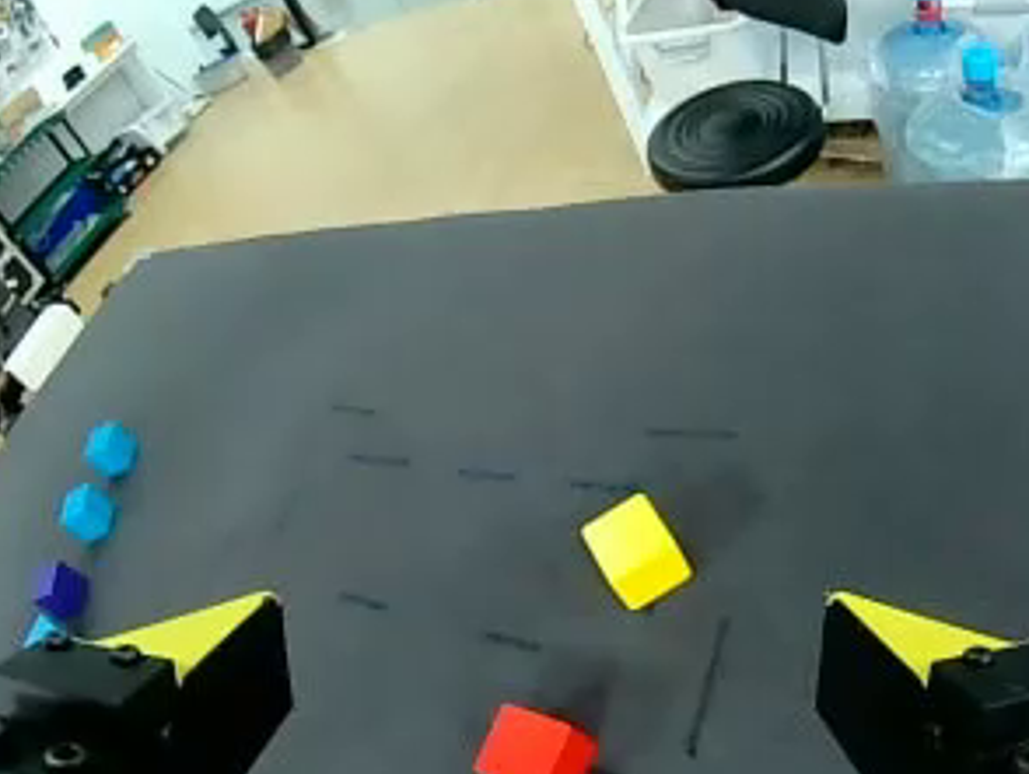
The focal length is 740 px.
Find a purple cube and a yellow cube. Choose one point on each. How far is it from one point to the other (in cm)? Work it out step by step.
Purple cube: pixel (61, 590), depth ≈ 41.0 cm
Yellow cube: pixel (638, 555), depth ≈ 27.8 cm
Gap across the image ≈ 39.9 cm
Depth gap = 41.0 − 27.8 = 13.2 cm
Distance = √(gap across the image² + depth gap²) = √(39.9² + 13.2²) = 42.0 cm
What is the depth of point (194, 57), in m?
4.525
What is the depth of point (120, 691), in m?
0.061
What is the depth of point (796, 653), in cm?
25.5
